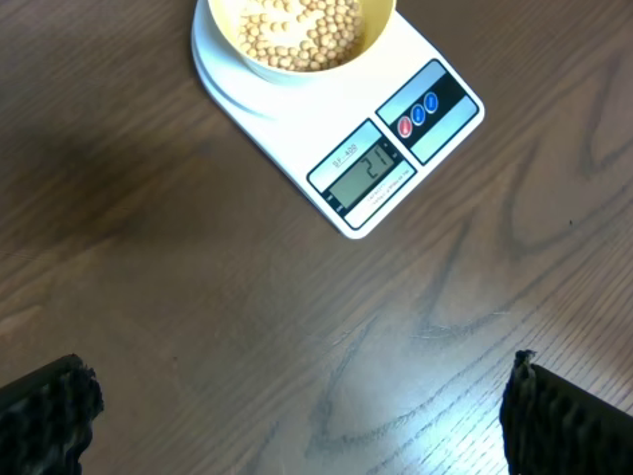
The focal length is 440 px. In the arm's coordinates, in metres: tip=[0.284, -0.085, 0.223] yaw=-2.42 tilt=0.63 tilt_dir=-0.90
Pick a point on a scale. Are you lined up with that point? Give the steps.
Scale: pixel (358, 132)
Going straight down, the gripper lands at: (289, 332)
Error right in the image ≈ 0.049 m
Error up in the image ≈ 0.148 m
Image right, in the arm's axes = (cos(yaw), sin(yaw)) = (cos(-2.42), sin(-2.42)) = (-0.751, -0.661)
Image up, in the arm's axes = (-sin(yaw), cos(yaw)) = (0.661, -0.751)
Move = error right × image right + error up × image up = 0.049 × (-0.751, -0.661) + 0.148 × (0.661, -0.751) = (0.061, -0.144) m
New position = tip + move = (0.284, -0.085) + (0.061, -0.144) = (0.345, -0.229) m
Distance to move = √(0.061² + (-0.144)²) = 0.156 m
Lined up (within 0.02 m)? 0.156 ≥ 0.02, so no
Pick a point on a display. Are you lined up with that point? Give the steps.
Display: pixel (373, 165)
Going straight down, the gripper lands at: (289, 332)
Error right in the image ≈ 0.061 m
Error up in the image ≈ 0.124 m
Image right, in the arm's axes = (cos(yaw), sin(yaw)) = (cos(-2.42), sin(-2.42)) = (-0.751, -0.661)
Image up, in the arm's axes = (-sin(yaw), cos(yaw)) = (0.661, -0.751)
Move = error right × image right + error up × image up = 0.061 × (-0.751, -0.661) + 0.124 × (0.661, -0.751) = (0.036, -0.133) m
New position = tip + move = (0.284, -0.085) + (0.036, -0.133) = (0.320, -0.218) m
Distance to move = √(0.036² + (-0.133)²) = 0.138 m
Lined up (within 0.02 m)? 0.138 ≥ 0.02, so no
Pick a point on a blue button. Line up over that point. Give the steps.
Blue button: pixel (429, 101)
Going straight down, the gripper lands at: (289, 332)
Error right in the image ≈ 0.105 m
Error up in the image ≈ 0.177 m
Image right, in the arm's axes = (cos(yaw), sin(yaw)) = (cos(-2.42), sin(-2.42)) = (-0.751, -0.661)
Image up, in the arm's axes = (-sin(yaw), cos(yaw)) = (0.661, -0.751)
Move = error right × image right + error up × image up = 0.105 × (-0.751, -0.661) + 0.177 × (0.661, -0.751) = (0.038, -0.202) m
New position = tip + move = (0.284, -0.085) + (0.038, -0.202) = (0.322, -0.287) m
Distance to move = √(0.038² + (-0.202)²) = 0.206 m
Lined up before the move (within 0.02 m)? 0.206 ≥ 0.02, so no
